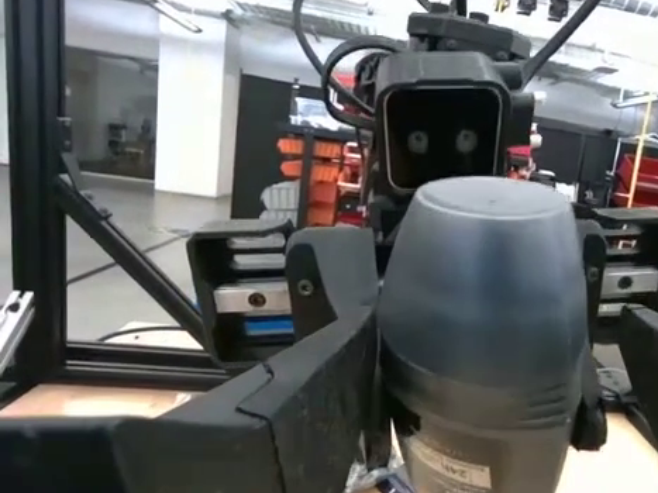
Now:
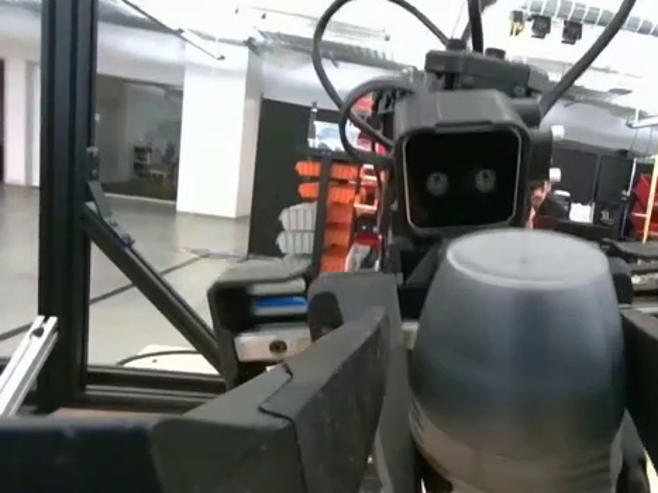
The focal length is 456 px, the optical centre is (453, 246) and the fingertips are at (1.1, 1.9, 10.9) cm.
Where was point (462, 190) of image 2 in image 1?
[443, 150]
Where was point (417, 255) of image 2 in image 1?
[397, 214]
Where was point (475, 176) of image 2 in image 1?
[456, 137]
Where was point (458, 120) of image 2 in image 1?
[440, 78]
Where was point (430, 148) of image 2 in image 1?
[411, 106]
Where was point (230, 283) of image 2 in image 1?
[208, 234]
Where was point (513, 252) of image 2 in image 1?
[482, 193]
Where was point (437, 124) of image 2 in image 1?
[418, 81]
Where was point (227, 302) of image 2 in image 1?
[207, 255]
